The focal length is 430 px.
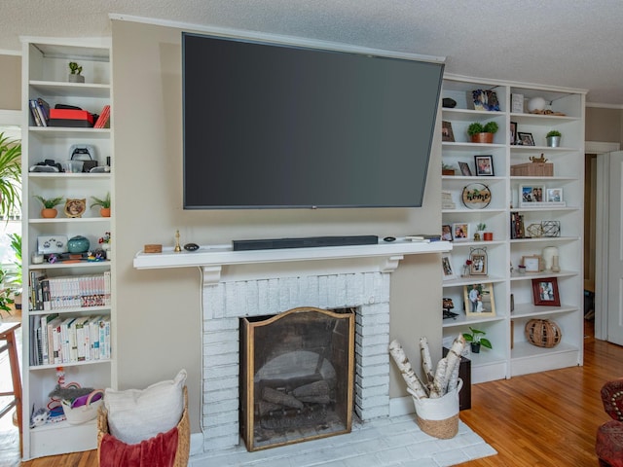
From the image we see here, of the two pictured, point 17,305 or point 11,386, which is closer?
point 11,386

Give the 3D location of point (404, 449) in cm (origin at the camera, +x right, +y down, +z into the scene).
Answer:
(53, 123, 246)

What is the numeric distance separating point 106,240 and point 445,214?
256 cm

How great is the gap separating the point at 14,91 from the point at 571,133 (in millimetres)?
4239

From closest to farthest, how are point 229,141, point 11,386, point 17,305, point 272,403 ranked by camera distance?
1. point 229,141
2. point 272,403
3. point 11,386
4. point 17,305

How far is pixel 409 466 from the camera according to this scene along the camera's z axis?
2.32m

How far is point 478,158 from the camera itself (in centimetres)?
356

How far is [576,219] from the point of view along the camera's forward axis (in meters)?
3.80

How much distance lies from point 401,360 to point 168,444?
1.40 m

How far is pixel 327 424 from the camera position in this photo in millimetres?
2637

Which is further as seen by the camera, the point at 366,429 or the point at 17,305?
the point at 17,305

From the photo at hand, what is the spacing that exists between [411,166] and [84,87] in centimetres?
194

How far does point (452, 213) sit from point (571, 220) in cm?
114

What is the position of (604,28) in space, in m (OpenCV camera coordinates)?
(1.61, -1.13, 2.38)

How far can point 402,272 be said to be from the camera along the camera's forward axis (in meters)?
2.82

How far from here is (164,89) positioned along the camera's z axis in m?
2.31

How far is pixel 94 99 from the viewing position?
2.73 meters

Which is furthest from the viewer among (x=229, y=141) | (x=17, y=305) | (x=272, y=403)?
(x=17, y=305)

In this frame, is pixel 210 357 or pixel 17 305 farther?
pixel 17 305

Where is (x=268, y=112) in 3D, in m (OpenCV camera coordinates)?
(-0.21, -0.60, 2.14)

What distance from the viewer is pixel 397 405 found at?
2.83 metres

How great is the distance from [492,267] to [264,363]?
2.15m

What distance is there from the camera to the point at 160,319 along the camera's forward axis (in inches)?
92.4
